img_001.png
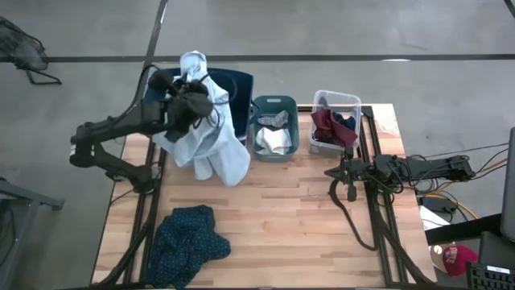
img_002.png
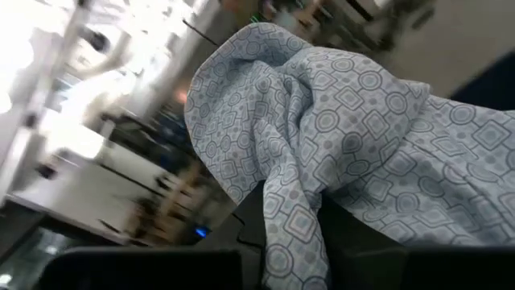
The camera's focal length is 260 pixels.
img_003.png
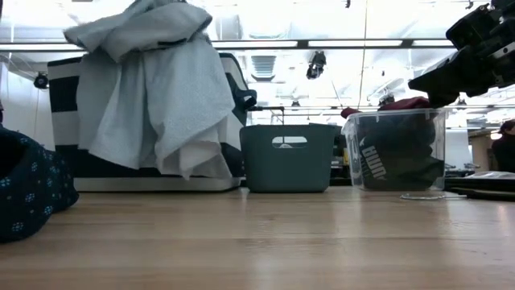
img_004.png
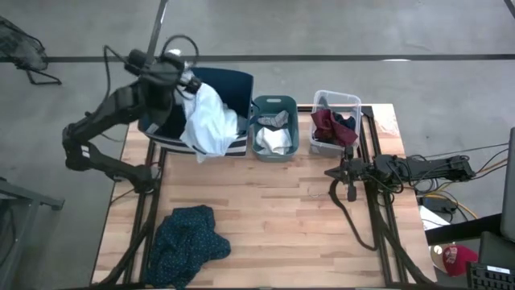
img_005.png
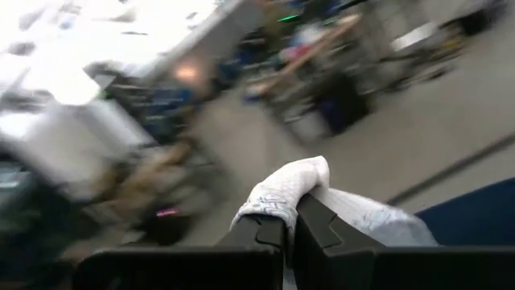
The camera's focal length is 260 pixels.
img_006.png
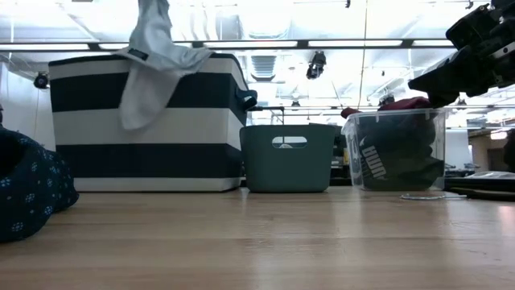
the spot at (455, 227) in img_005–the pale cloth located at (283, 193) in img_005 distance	14.1 in
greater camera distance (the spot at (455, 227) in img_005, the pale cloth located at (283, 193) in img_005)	the spot at (455, 227) in img_005
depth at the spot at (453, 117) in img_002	4.6 in
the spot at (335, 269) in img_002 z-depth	2.4 in
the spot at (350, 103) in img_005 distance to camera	102.0 in
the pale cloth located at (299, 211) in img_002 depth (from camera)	3.0 in
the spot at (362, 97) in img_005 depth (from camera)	100.5 in
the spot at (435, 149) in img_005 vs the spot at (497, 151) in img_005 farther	the spot at (435, 149) in img_005
